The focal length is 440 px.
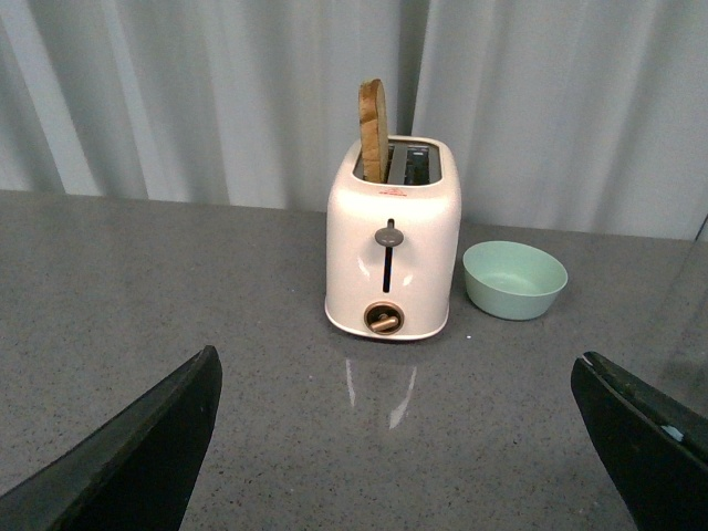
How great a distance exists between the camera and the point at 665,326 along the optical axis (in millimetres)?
499

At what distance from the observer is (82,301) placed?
0.52 meters

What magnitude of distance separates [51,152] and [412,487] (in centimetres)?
80.5

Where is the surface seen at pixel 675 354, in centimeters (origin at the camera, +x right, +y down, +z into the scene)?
(33.8, 8.7, 45.9)

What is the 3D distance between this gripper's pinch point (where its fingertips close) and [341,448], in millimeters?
282

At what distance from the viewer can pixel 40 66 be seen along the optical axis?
654 mm

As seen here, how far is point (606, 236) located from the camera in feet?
2.30

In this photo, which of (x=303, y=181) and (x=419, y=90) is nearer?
(x=419, y=90)

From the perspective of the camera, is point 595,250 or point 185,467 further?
point 595,250

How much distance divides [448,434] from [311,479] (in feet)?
0.39

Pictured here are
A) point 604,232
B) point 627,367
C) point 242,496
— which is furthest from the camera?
point 604,232

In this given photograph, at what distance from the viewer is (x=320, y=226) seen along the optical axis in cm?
70.6

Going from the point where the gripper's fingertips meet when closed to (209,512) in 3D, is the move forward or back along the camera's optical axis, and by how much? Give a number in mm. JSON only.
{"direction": "forward", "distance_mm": 206}

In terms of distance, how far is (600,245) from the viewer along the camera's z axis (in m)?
0.67

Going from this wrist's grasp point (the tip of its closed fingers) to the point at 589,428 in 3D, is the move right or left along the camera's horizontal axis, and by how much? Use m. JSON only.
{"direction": "right", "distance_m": 0.042}

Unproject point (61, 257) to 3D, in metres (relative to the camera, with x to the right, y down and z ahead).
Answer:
(-0.406, -0.020, 0.609)

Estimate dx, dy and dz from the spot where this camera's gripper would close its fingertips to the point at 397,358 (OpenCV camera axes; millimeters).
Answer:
(36, 66, 343)

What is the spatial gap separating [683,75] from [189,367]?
712 mm

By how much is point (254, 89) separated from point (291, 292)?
31.3 centimetres

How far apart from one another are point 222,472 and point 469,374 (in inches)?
9.39

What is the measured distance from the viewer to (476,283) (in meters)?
0.49

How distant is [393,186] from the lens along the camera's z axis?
1.311 ft

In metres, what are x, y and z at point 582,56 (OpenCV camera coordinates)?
(0.297, -0.279, 0.567)

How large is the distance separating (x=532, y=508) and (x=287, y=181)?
578 mm

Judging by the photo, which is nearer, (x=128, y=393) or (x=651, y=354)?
(x=128, y=393)

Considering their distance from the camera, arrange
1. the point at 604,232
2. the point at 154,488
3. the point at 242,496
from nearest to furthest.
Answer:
the point at 154,488 → the point at 242,496 → the point at 604,232

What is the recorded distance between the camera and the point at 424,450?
0.35 meters
